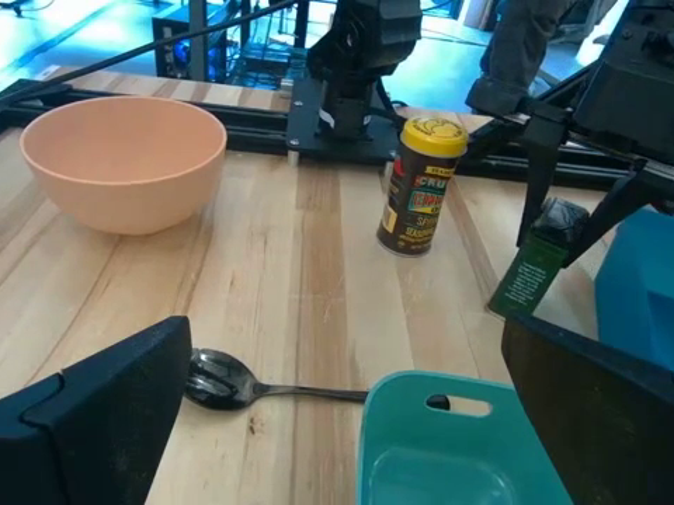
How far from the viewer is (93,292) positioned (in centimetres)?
31.3

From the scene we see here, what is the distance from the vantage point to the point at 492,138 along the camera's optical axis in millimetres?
500

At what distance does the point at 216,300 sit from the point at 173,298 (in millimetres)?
31

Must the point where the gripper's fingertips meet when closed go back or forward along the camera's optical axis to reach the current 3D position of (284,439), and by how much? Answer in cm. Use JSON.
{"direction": "forward", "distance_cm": 14.2}

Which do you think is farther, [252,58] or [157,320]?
[252,58]

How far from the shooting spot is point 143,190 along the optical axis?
0.982ft

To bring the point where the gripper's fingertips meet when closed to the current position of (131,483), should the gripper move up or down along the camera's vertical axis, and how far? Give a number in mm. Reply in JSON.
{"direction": "down", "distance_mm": 20}

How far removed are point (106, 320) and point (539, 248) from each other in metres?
0.296

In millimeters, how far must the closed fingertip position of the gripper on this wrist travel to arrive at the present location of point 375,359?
205

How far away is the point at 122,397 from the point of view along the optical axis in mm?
72

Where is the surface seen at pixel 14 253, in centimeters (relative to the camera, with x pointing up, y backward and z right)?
(-0.1, -32.9, -24.4)

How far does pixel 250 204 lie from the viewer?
0.425 m

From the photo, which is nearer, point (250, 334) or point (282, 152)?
point (250, 334)

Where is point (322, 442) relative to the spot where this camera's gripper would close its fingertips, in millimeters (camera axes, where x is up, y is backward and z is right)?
(-87, -145, -13)

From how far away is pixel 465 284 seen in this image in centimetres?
38.1

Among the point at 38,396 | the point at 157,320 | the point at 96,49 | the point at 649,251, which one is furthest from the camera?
the point at 96,49

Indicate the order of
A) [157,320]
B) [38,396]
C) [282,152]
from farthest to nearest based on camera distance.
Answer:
[282,152], [157,320], [38,396]

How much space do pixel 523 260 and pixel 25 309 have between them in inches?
13.42

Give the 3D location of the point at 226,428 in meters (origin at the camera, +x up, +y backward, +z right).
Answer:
(-0.099, -0.251, -0.062)

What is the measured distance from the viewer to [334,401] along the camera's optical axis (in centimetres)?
27.7

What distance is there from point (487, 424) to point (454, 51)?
4.138 metres

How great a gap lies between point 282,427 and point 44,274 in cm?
20.9

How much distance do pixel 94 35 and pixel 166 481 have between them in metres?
3.779

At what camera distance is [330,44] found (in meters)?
0.443

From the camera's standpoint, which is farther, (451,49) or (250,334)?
(451,49)

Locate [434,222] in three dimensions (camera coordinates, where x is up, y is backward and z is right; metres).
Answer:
(0.025, -0.385, 0.081)

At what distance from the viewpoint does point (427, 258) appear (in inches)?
15.68
